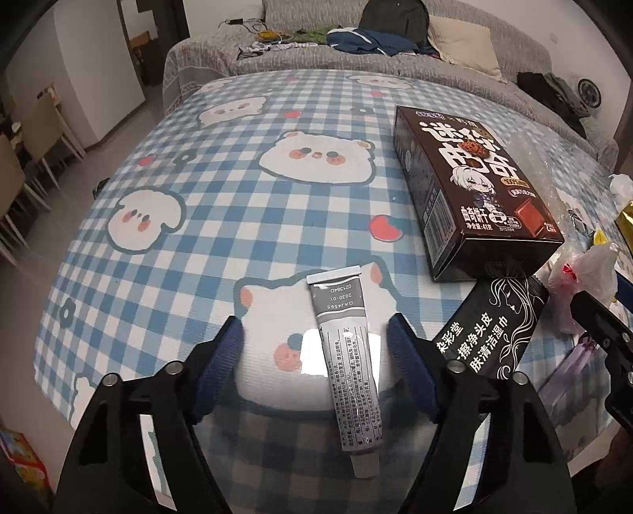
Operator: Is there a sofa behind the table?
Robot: Yes, there is a sofa behind the table.
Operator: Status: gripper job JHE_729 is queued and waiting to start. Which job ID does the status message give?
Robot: JHE_729
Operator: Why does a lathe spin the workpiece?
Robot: It spins the workpiece so that a cutting tool held against it can shape it evenly all the way round.
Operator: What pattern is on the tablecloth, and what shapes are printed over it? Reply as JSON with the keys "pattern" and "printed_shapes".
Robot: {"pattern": "blue and white checks", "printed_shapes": ["cartoon animal faces", "hearts"]}
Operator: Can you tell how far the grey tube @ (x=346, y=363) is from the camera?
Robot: ~10.3 cm.
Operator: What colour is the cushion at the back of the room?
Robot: The cushion is cream or beige.
